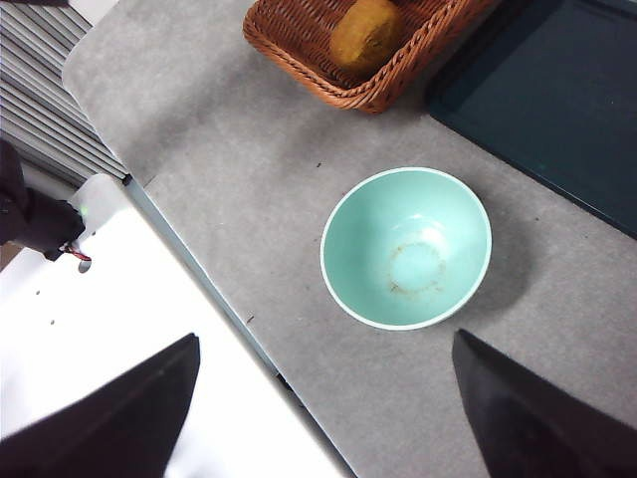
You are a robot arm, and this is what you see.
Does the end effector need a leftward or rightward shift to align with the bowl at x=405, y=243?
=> Right
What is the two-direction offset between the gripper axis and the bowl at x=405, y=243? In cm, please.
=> 6.5 cm to the right; 6.6 cm down
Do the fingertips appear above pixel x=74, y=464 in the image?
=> Yes
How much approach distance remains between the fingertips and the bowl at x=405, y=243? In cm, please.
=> Approximately 23.9 cm
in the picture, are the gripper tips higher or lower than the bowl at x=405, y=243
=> Lower
